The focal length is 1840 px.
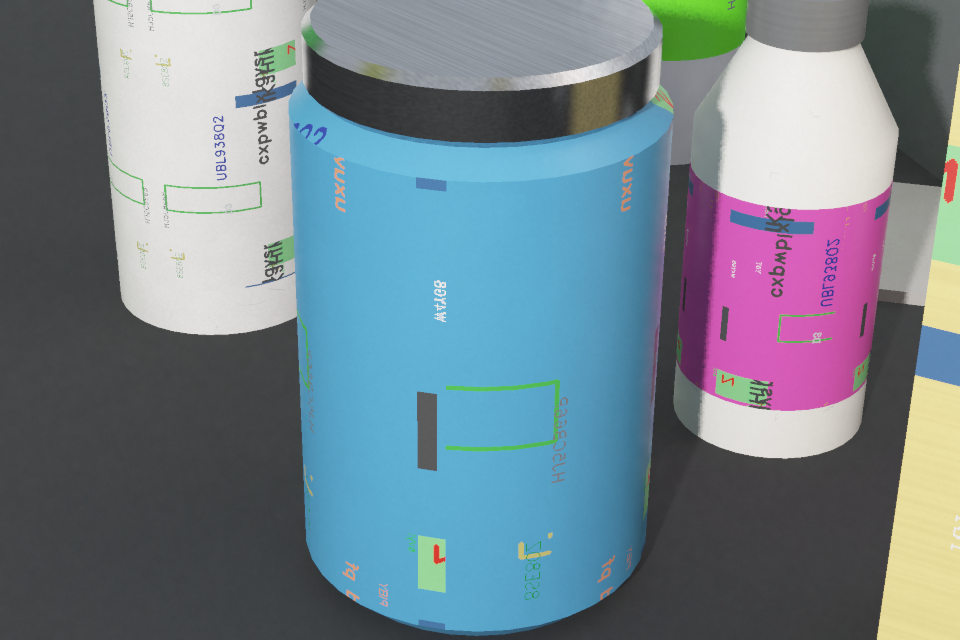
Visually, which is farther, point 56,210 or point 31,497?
point 56,210

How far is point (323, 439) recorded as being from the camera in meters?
0.42

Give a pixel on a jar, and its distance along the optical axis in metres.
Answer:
(478, 301), 0.380 metres

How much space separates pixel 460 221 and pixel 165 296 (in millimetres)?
201

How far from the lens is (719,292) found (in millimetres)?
482

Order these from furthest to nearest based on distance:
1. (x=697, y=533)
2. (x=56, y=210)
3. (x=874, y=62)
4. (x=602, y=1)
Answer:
(x=874, y=62) > (x=56, y=210) > (x=697, y=533) > (x=602, y=1)

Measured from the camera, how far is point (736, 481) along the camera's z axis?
0.49 meters

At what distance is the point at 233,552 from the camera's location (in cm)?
45.7

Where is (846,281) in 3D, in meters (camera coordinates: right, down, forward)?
(0.094, -0.010, 0.475)

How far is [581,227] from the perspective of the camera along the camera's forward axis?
1.239 feet

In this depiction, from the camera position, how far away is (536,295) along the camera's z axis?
0.38m

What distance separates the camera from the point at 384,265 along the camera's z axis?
1.251 ft

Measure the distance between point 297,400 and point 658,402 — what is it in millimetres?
102

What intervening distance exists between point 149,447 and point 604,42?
18.8 cm

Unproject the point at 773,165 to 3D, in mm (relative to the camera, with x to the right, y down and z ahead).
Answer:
(73, -38, 458)

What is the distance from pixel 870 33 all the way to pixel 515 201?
36.0 cm

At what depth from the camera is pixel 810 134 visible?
0.46 m
